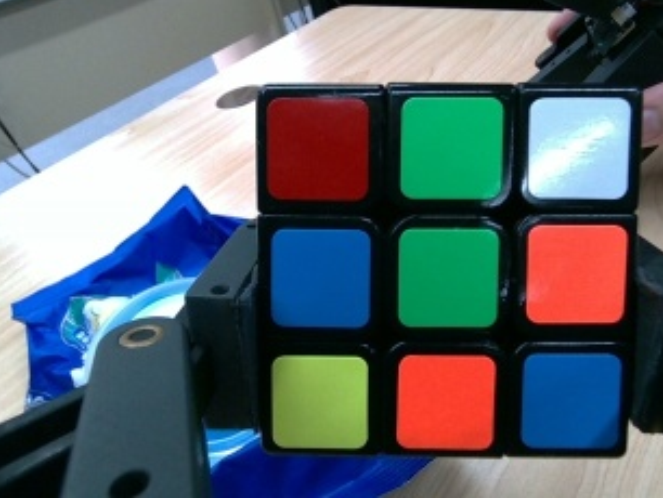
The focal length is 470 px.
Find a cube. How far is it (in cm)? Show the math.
Position in the image: (445, 271)
Opposite edges: (258, 266), (630, 272)
Span in the image = √((630 - 258)² + (272 - 266)²) = 372 px
True span ≈ 6.2 cm
Depth = focal length · true span / span in the image = 470 · 6.2 / 372 = 7.8 cm
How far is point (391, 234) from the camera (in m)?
0.078
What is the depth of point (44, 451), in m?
0.062
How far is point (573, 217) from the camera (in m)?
0.077
